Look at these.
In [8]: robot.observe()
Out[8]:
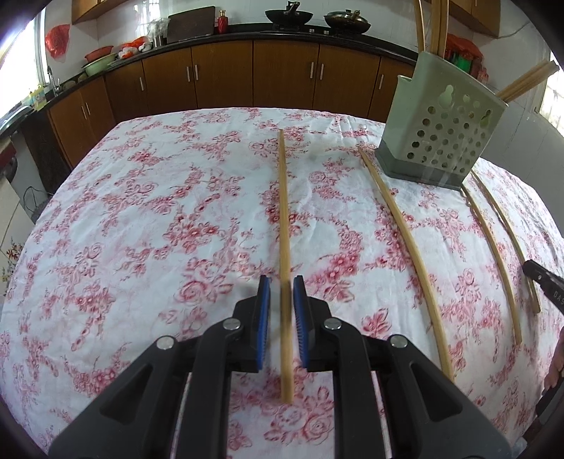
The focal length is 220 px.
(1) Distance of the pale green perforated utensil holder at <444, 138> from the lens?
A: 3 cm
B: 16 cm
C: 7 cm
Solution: B: 16 cm
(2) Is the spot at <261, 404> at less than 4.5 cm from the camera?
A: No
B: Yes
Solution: A: No
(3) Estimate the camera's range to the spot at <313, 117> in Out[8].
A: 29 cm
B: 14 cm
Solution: A: 29 cm
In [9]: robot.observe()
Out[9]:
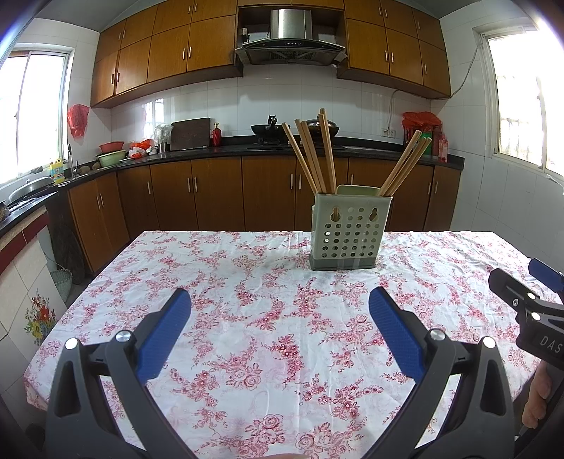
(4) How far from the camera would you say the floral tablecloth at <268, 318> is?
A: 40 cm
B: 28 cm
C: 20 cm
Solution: B: 28 cm
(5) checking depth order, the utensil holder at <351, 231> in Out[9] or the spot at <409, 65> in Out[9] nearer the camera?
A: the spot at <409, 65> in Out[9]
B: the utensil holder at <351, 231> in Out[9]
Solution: B: the utensil holder at <351, 231> in Out[9]
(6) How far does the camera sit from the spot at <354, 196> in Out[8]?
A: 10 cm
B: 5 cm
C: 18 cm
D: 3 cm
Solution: C: 18 cm
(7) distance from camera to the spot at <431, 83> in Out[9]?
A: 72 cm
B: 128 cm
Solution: B: 128 cm
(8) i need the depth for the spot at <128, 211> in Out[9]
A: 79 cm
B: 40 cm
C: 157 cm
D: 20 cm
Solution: C: 157 cm
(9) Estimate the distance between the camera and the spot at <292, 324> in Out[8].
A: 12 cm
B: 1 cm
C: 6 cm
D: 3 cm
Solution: A: 12 cm
